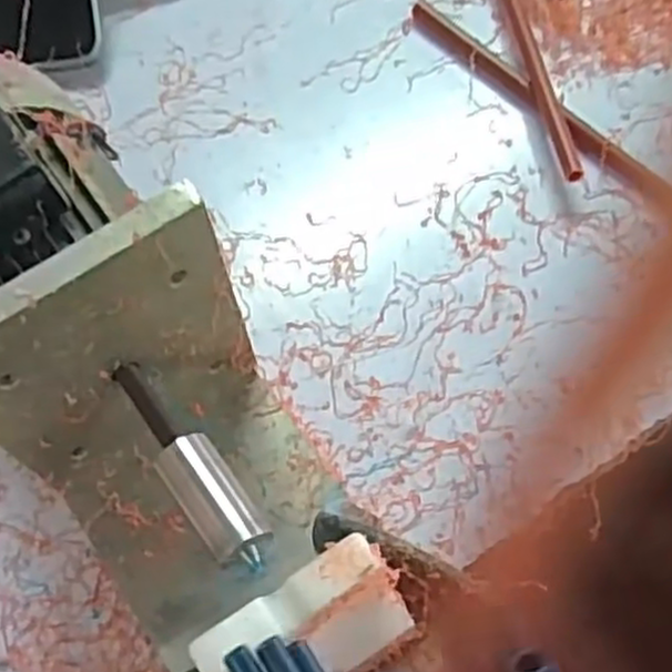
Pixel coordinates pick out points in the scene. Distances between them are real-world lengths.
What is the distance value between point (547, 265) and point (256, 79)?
8.08 inches

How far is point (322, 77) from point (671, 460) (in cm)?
83.4

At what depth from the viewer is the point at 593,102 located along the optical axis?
491 millimetres

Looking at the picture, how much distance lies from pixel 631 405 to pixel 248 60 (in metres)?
0.30

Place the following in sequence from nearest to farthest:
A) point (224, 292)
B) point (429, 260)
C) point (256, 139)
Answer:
point (224, 292) → point (429, 260) → point (256, 139)

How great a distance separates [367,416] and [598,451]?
0.371 ft

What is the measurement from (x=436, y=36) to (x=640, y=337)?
0.22 metres

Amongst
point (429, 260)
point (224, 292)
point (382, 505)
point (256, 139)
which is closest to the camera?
point (224, 292)

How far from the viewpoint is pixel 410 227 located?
460 mm

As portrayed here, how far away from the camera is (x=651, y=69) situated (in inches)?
19.65

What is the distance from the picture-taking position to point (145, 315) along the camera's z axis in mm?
330

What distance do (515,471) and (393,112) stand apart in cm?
22.5

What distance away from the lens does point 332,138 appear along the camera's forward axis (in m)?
0.49

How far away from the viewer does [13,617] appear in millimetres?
370

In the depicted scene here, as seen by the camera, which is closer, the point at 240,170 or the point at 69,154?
the point at 69,154

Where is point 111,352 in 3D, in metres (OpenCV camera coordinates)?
(-0.089, 0.008, 0.334)

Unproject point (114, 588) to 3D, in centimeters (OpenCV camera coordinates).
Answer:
(-10.4, 11.8, 37.4)

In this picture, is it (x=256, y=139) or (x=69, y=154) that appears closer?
(x=69, y=154)

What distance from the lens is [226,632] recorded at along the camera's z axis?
29.7 cm

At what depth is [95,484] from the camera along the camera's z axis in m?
0.39

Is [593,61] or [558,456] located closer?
[558,456]

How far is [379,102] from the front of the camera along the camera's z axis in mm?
504

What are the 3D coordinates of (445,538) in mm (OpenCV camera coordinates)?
(52, 96, 378)
